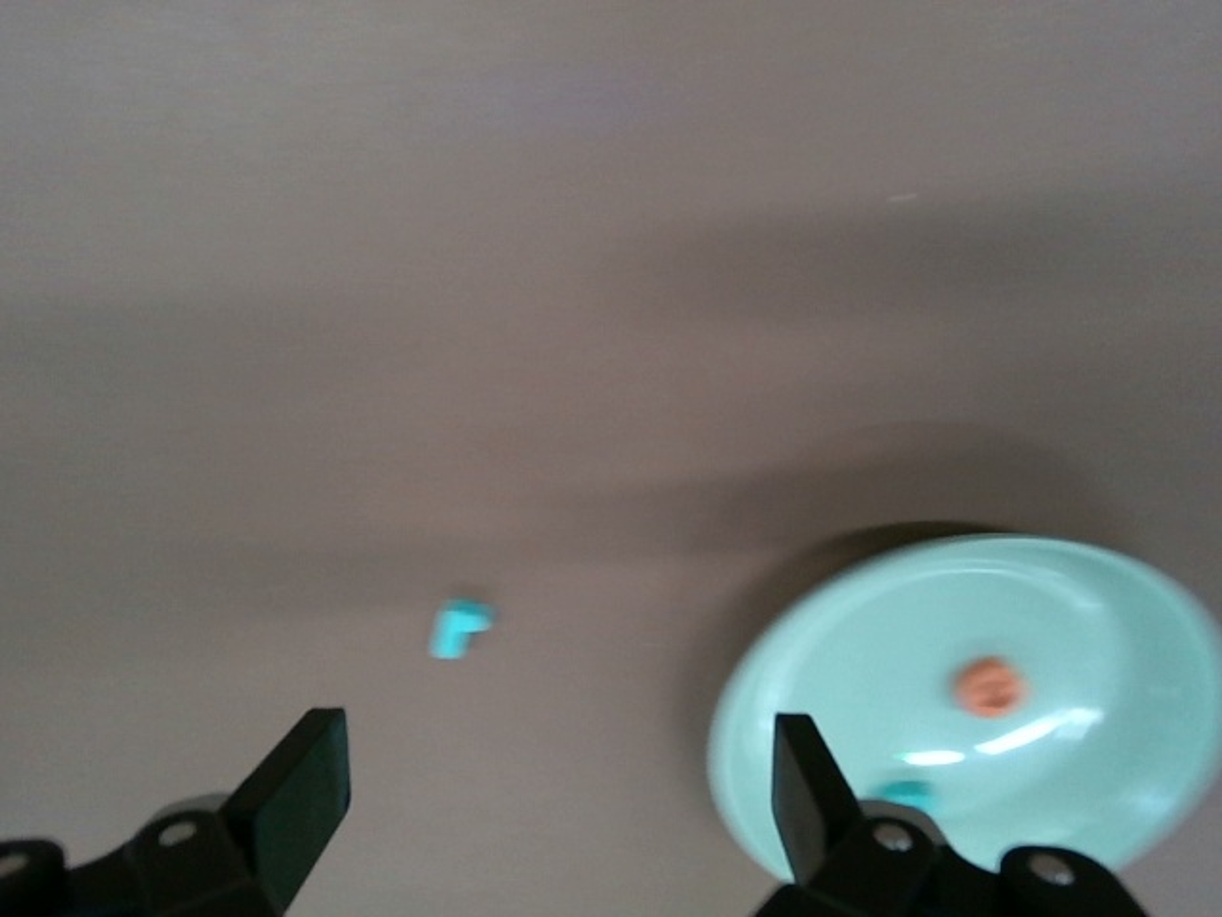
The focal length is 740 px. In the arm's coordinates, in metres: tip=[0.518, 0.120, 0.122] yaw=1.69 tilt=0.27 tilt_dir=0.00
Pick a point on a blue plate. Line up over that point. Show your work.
Blue plate: at (1104, 755)
Going straight down, the gripper lands at: (594, 493)
Gap right in the picture ≈ 0.217 m
Gap up in the picture ≈ -0.121 m
Picture right, in the arm's axes = (cos(yaw), sin(yaw)) = (cos(1.69), sin(1.69)) = (-0.119, 0.993)
Picture up, in the arm's axes = (-sin(yaw), cos(yaw)) = (-0.993, -0.119)
Move = gap right × picture right + gap up × picture up = 0.217 × (-0.119, 0.993) + (-0.121) × (-0.993, -0.119) = (0.094, 0.230) m
Target = tip + move = (0.518, 0.120) + (0.094, 0.230) = (0.612, 0.350) m
Length of the move = √(0.094² + 0.230²) = 0.248 m
Lined up before moving (within 0.02 m)? 0.248 ≥ 0.02, so no
